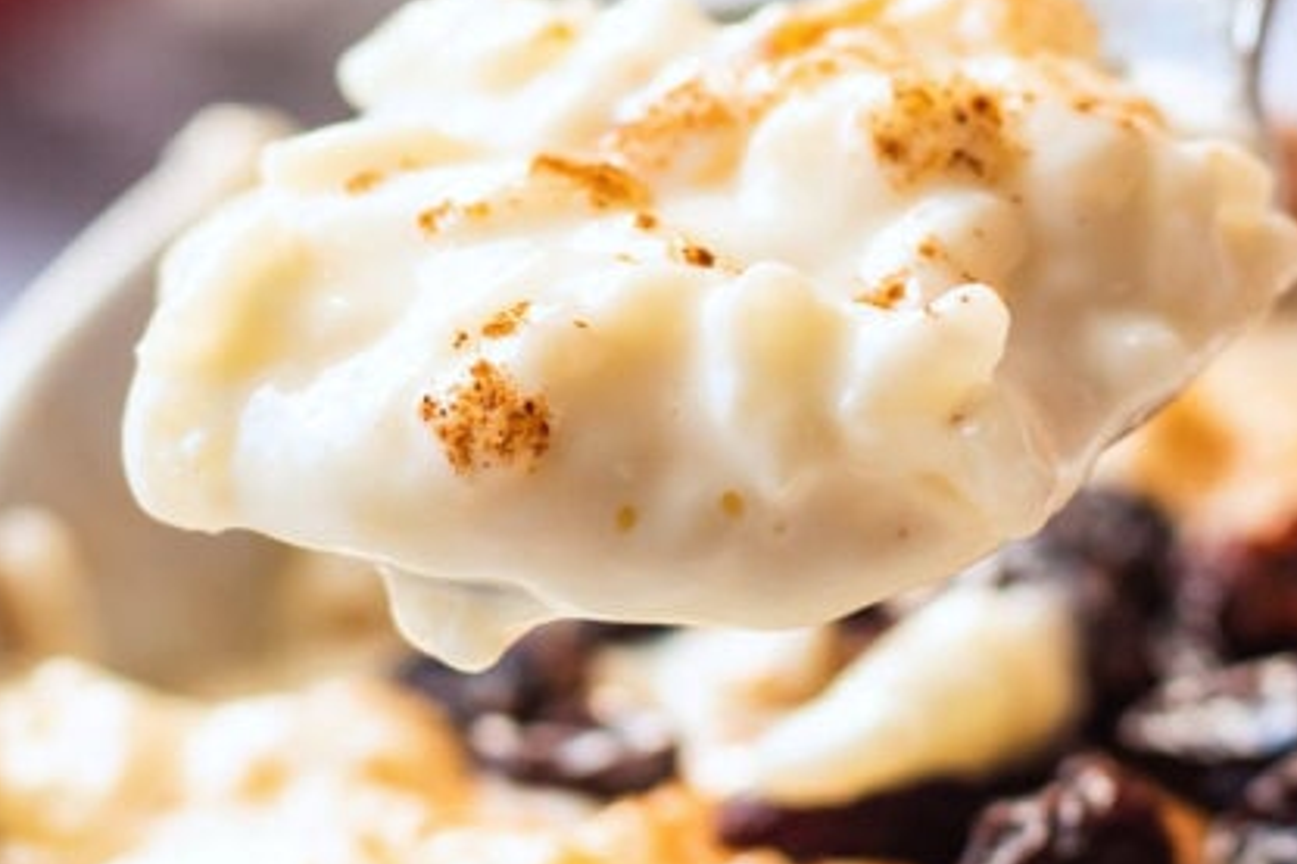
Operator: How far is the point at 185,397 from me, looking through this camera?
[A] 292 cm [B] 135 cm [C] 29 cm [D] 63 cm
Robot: C
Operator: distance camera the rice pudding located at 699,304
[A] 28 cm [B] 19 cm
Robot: A
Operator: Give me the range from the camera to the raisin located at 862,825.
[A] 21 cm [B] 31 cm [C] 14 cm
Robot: B
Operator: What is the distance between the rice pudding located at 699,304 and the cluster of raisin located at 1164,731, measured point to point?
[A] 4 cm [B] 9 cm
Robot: A
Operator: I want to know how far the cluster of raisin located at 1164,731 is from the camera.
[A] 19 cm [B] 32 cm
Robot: B
